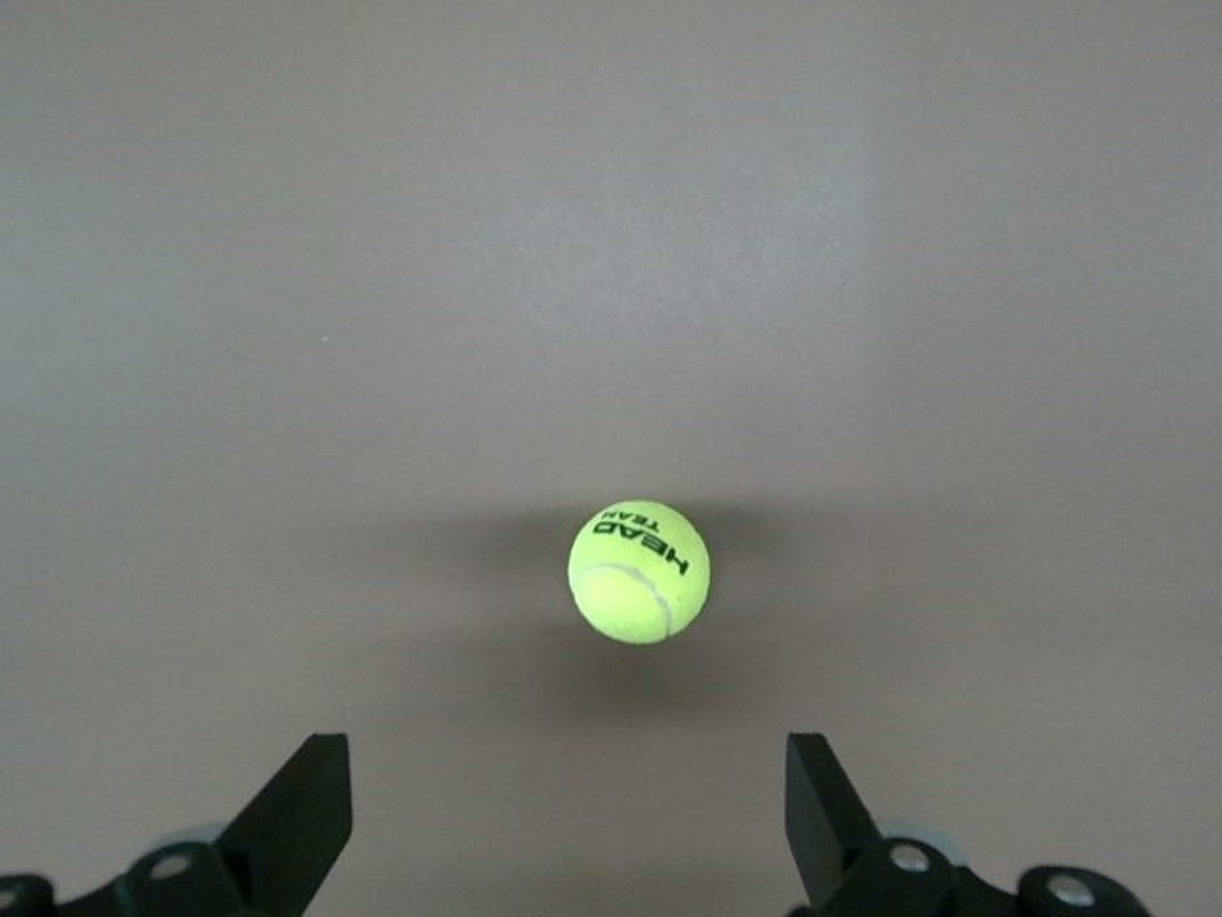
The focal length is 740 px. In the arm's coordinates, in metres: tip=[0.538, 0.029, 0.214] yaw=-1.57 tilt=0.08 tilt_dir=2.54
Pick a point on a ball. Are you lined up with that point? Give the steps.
Ball: pixel (640, 572)
Going straight down, the gripper lands at: (610, 550)
Error right in the image ≈ 0.013 m
Error up in the image ≈ -0.009 m
Image right, in the arm's axes = (cos(yaw), sin(yaw)) = (cos(-1.57), sin(-1.57)) = (0.001, -1.000)
Image up, in the arm's axes = (-sin(yaw), cos(yaw)) = (1.000, 0.001)
Move = error right × image right + error up × image up = 0.013 × (0.001, -1.000) + (-0.009) × (1.000, 0.001) = (-0.009, -0.013) m
Goal = tip + move = (0.538, 0.029) + (-0.009, -0.013) = (0.529, 0.016) m
Distance to move = √((-0.009)² + (-0.013)²) = 0.016 m
Lined up (within 0.02 m)? 0.016 < 0.02, so yes
